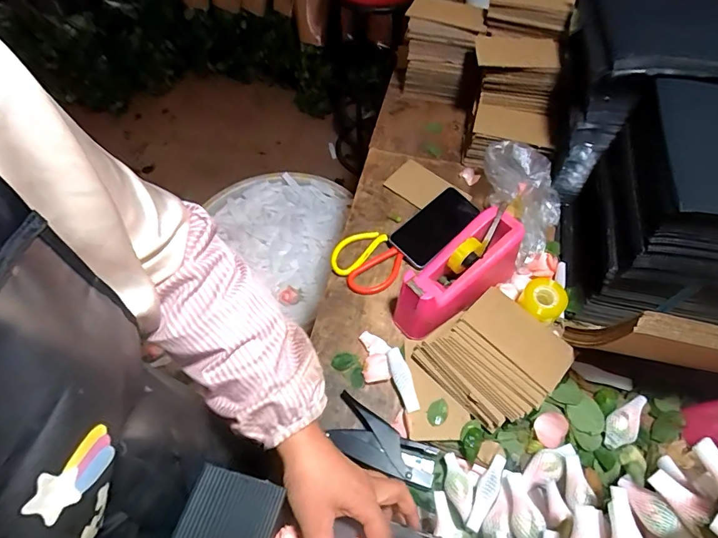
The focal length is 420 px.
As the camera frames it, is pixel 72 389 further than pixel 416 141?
No

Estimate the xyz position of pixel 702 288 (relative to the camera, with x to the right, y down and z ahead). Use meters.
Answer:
(0.416, 0.023, 0.470)

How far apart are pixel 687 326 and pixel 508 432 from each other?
0.245 metres

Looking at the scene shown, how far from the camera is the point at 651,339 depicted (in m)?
0.401

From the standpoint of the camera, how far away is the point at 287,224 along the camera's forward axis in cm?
121.2

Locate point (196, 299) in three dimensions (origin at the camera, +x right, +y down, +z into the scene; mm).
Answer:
(-139, 26, 377)

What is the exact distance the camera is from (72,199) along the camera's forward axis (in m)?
0.268

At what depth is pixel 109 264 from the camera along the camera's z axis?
303 millimetres

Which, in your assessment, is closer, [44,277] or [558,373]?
[44,277]

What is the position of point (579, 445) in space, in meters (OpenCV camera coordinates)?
(0.277, 0.221, 0.501)

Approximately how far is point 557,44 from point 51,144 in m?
0.746

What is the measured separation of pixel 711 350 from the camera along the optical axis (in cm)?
38.6

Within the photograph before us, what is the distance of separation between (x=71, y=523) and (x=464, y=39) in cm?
81.1

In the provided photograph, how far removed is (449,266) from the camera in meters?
0.580

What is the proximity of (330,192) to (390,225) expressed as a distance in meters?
0.608

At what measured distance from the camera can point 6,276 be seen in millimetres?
219

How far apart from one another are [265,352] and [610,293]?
0.442 meters

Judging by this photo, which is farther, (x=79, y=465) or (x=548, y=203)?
(x=548, y=203)

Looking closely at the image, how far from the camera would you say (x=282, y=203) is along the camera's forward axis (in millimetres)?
1285

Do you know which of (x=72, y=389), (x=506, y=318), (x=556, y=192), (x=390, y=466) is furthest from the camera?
(x=556, y=192)

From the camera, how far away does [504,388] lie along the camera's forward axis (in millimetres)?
513

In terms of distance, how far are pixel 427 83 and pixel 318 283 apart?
1.924 feet

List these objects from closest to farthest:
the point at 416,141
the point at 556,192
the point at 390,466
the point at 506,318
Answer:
the point at 390,466, the point at 506,318, the point at 556,192, the point at 416,141
